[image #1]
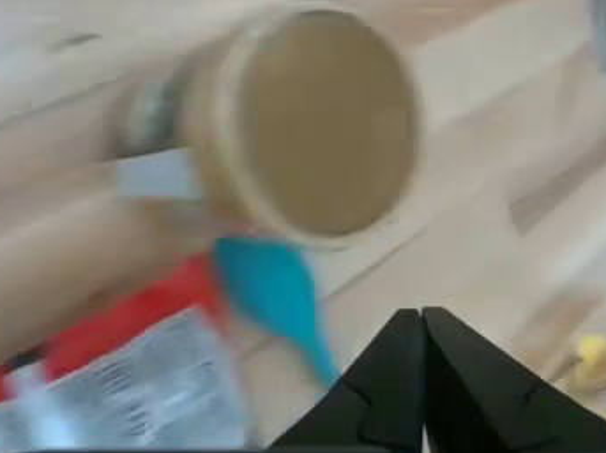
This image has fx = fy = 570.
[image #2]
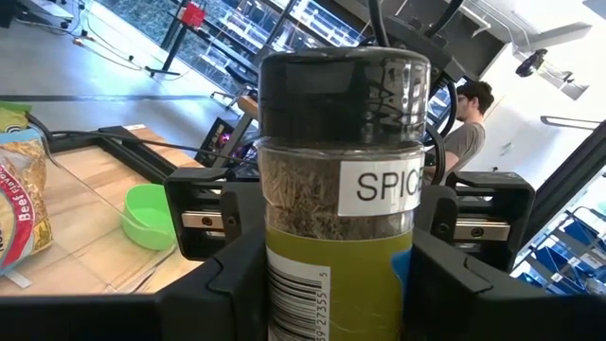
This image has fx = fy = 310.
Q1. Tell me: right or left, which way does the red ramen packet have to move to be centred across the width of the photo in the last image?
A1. right

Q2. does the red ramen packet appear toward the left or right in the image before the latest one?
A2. left

